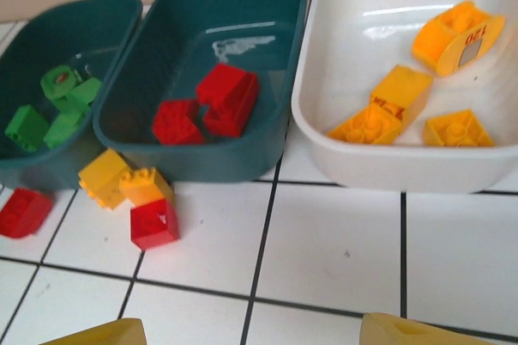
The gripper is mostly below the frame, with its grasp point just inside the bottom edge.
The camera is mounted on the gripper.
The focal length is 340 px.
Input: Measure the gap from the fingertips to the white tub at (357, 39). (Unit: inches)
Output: roughly 13.6 inches
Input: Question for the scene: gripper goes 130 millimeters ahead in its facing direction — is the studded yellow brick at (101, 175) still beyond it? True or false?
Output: true
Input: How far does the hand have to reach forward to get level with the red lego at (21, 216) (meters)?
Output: Estimated 0.201 meters.
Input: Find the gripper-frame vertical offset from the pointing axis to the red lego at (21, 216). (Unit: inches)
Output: The up/down move of the end effector in its own frame that lines it up with the red lego at (21, 216) is 2.7 inches down.
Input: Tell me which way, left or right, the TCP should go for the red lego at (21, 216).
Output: Hmm, left.
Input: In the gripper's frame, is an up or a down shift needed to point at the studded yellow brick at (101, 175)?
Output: The gripper should go down.
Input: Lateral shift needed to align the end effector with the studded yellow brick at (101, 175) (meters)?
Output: Estimate: 0.126 meters left.
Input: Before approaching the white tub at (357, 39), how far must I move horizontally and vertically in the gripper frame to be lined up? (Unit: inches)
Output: Move the gripper 4.4 inches right and 3.0 inches up.
